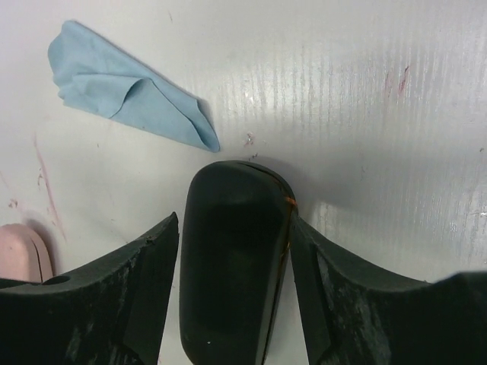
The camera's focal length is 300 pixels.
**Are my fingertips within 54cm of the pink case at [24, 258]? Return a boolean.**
True

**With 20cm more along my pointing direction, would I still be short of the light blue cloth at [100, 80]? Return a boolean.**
False

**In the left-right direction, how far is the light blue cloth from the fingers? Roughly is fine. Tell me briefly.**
Roughly 10cm to the left for the light blue cloth.

